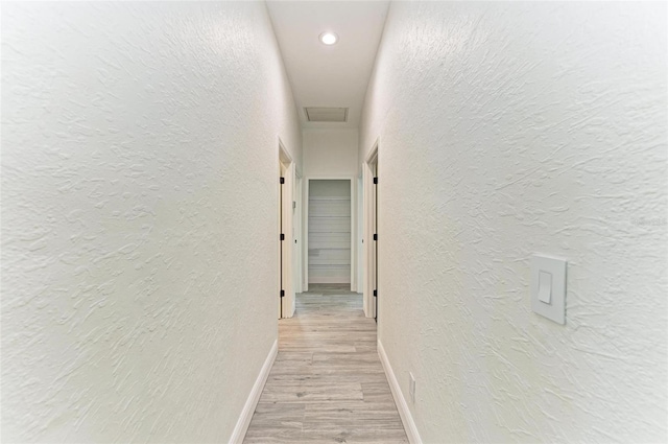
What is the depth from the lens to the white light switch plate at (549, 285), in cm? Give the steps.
Edge pixels: (549, 256), (548, 319)
Actual span across the line of sight: about 12.3 cm
Span in the image = sqrt((549 - 548)^2 + (319 - 256)^2) = 63 px
Focal length: about 290 px
Distance = focal length * actual span / span in the image = 290 * 12.3 / 63 = 56.6 cm
